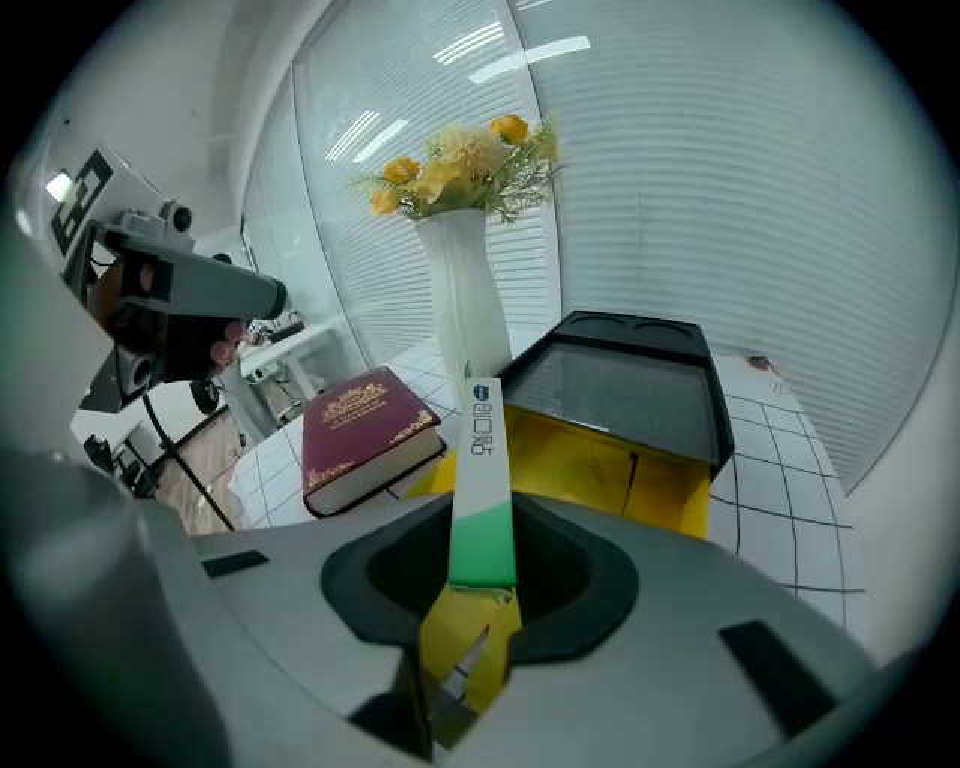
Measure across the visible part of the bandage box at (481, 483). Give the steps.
Real size ~ 2.4 cm
Edge pixels: (455, 483), (509, 483)
Size in pixels = 509 - 455 = 54 px
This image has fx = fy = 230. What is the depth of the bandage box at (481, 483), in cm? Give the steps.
Depth = focal length * real size / size in pixels = 230 * 2.4 / 54 = 10.2 cm
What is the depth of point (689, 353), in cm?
20.3
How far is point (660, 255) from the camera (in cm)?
32.4
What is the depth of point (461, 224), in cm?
19.0
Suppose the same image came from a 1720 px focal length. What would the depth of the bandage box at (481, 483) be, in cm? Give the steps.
Depth = focal length * real size / size in pixels = 1720 * 2.4 / 54 = 76.4 cm
